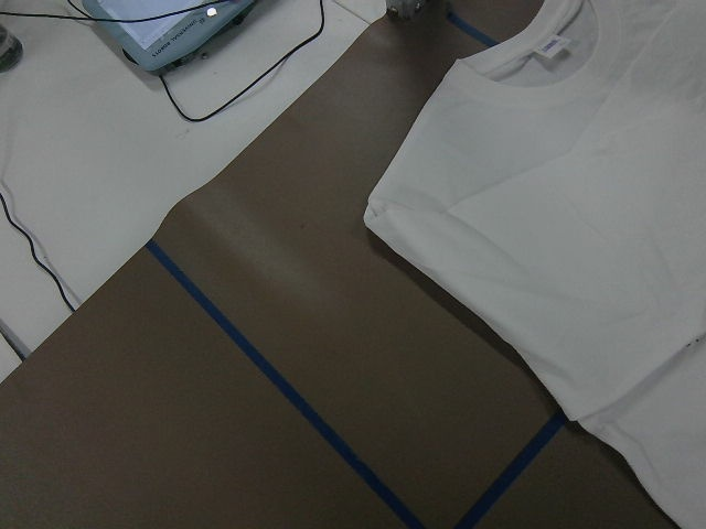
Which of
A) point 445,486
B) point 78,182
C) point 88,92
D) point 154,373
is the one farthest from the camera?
point 88,92

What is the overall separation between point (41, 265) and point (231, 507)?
448mm

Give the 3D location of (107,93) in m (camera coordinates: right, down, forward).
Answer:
(-0.365, -0.259, 0.759)

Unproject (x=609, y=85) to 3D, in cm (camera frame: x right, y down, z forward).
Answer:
(24.6, -17.5, 49.2)

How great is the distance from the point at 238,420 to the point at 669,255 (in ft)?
1.29

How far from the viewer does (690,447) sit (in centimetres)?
37.9

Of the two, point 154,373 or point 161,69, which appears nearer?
point 154,373

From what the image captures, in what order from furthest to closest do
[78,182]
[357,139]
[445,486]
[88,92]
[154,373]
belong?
[88,92], [78,182], [357,139], [154,373], [445,486]

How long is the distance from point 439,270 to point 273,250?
0.16 metres

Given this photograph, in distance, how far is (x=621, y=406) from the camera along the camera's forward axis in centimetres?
39.5

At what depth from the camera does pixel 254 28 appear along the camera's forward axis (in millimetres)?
747

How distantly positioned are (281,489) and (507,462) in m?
0.19

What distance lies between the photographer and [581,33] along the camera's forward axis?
51.8 centimetres

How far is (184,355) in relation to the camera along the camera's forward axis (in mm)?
485

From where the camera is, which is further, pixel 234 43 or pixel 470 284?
pixel 234 43

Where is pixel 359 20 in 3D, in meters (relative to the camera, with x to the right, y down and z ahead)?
(0.008, -0.347, 0.719)

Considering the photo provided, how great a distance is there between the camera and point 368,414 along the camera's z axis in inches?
17.10

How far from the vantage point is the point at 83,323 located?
1.693 feet

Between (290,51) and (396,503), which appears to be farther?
(290,51)

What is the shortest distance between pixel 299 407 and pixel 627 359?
0.27 meters

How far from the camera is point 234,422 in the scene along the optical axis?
455 mm

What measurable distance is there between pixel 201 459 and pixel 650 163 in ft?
1.56

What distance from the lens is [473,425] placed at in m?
0.42
